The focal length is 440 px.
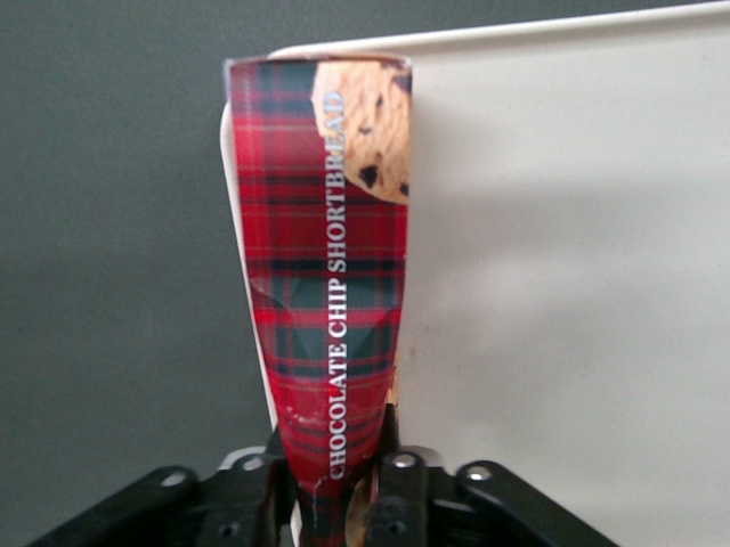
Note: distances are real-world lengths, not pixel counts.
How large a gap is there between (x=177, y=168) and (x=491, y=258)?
4.81 inches

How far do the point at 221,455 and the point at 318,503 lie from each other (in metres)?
0.10

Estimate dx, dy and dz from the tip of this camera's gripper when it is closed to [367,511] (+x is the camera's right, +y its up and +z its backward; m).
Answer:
(0.012, -0.015, 0.036)

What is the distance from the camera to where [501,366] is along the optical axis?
182 millimetres

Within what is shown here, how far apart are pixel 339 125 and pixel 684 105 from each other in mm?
132

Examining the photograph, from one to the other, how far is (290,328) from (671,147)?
14.6 centimetres

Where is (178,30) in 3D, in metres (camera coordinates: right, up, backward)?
(-0.064, 0.085, -0.149)

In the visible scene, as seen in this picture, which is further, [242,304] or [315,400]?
[242,304]

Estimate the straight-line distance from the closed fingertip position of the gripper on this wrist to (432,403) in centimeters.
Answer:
4.8

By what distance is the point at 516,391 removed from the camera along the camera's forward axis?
18.5cm

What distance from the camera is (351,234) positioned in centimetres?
10.0

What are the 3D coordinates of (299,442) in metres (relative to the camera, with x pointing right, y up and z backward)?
(-0.018, -0.043, -0.116)

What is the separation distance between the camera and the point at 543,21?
0.15m

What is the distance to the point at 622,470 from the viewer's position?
0.635 feet

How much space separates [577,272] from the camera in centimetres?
16.7

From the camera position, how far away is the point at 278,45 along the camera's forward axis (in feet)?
0.49

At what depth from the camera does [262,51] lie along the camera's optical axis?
0.15 meters

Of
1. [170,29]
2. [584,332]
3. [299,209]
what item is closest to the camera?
[299,209]

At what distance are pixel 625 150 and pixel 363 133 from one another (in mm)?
112

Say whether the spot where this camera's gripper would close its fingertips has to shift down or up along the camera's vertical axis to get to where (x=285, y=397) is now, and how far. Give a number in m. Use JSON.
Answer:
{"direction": "up", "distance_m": 0.022}

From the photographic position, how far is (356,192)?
0.10 m

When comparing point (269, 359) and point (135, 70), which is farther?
point (135, 70)

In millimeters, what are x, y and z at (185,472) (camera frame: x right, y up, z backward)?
(-46, -49, -112)

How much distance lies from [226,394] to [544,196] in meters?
0.15

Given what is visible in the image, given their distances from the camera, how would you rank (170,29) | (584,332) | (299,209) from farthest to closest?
(584,332)
(170,29)
(299,209)

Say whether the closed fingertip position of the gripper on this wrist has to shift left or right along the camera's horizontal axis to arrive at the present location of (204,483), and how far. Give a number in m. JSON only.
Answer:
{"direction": "left", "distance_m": 0.031}

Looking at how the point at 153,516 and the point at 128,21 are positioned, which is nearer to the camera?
the point at 153,516
